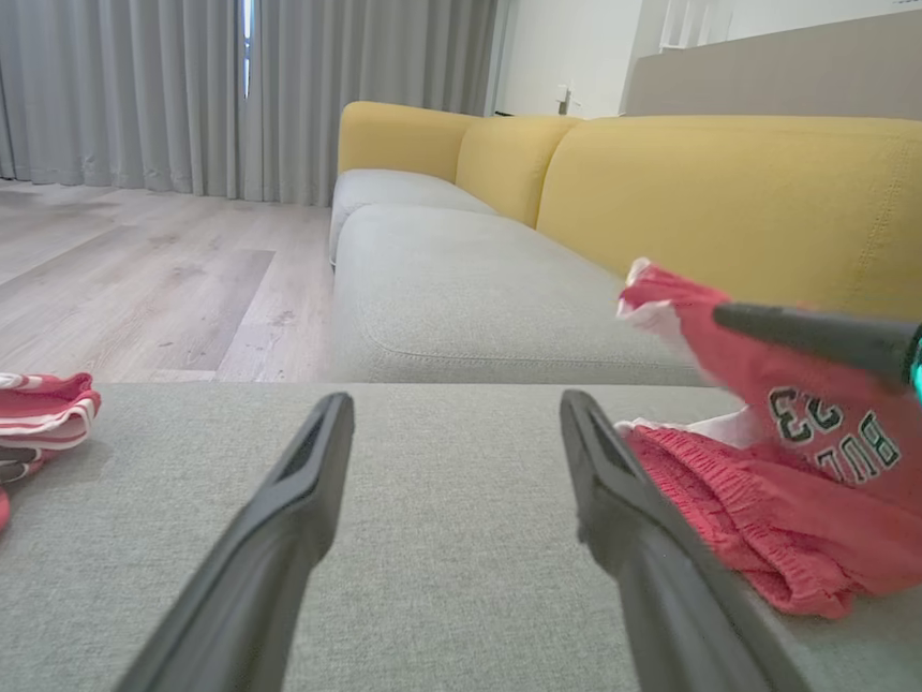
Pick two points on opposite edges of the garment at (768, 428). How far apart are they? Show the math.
True size ≈ 19.8 cm
Opposite edges: (628, 284), (919, 583)
Apparent size = √((919 − 628)² + (583 − 284)²) = 417 px
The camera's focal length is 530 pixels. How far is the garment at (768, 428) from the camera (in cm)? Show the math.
Distance = focal length × true size / apparent size = 530 × 19.8 / 417 = 25.2 cm
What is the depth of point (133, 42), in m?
2.96
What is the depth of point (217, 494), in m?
0.27
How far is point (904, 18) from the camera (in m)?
0.86
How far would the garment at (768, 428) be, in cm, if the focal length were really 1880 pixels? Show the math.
Distance = focal length × true size / apparent size = 1880 × 19.8 / 417 = 89.3 cm
